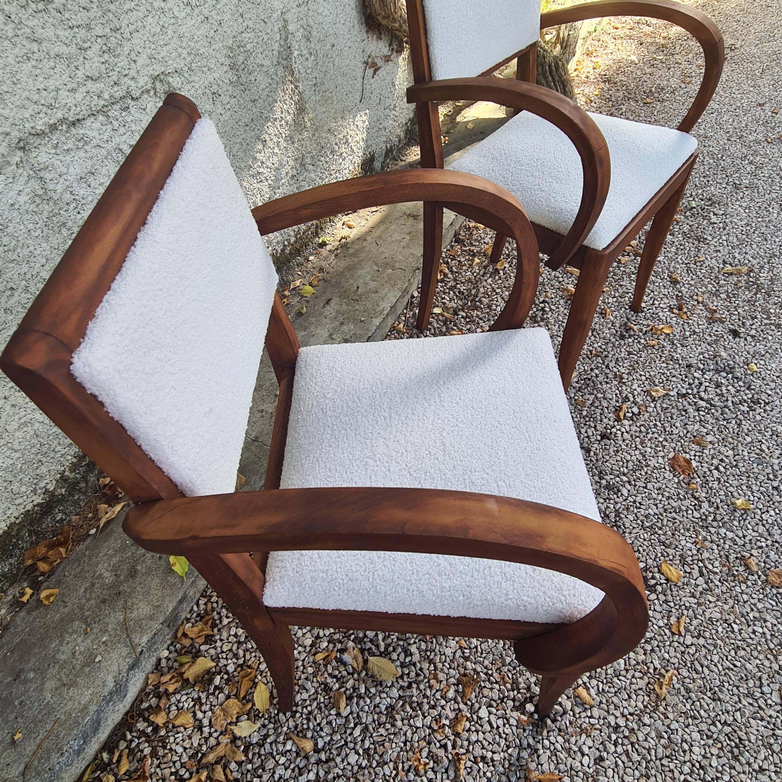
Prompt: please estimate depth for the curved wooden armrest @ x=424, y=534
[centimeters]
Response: 66.2 cm

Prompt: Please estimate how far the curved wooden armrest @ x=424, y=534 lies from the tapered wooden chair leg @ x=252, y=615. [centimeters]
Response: 33.3 cm

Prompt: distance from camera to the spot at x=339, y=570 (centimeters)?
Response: 83.7 cm

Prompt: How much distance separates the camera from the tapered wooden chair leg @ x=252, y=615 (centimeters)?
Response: 87.5 cm

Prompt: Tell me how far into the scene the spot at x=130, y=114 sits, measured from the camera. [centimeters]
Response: 123.4 cm

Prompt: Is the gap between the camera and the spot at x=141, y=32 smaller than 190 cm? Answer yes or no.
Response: Yes

